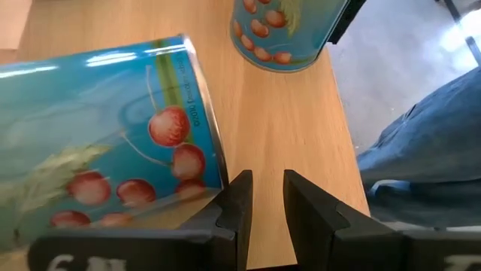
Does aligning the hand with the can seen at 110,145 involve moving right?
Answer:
no
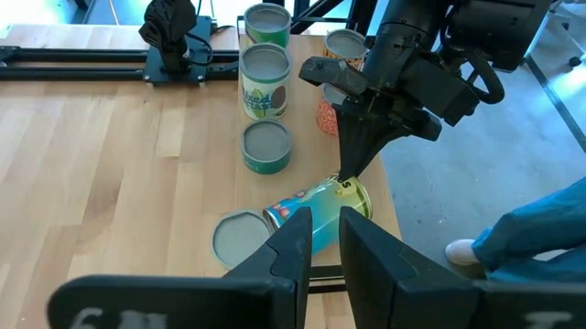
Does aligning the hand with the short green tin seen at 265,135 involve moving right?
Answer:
no
